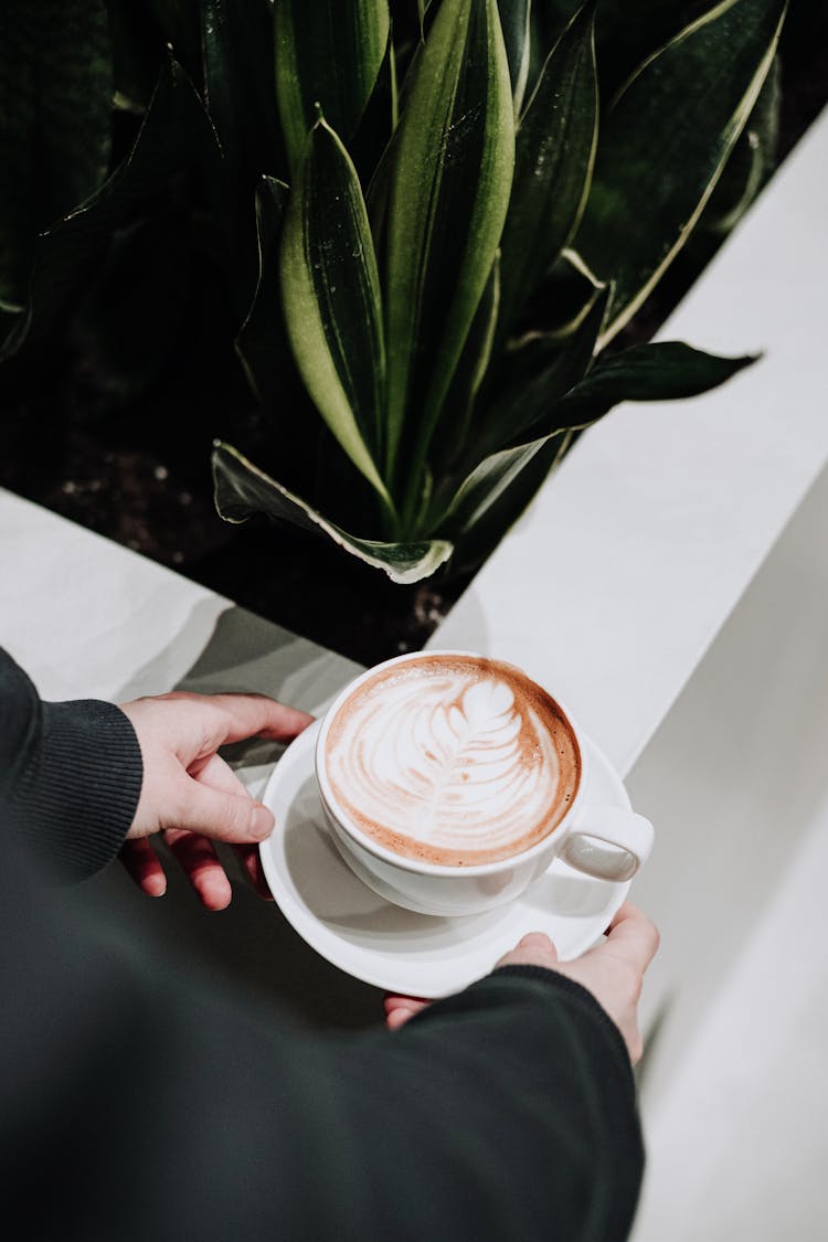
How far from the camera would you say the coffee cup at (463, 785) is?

689 millimetres.

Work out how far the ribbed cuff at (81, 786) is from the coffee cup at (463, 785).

158 millimetres.

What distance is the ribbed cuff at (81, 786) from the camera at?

686 millimetres.

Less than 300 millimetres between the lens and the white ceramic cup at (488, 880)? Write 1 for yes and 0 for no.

0

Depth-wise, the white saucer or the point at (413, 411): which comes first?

The white saucer.

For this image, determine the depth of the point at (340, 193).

698 millimetres.

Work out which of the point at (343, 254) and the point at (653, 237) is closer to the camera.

The point at (343, 254).

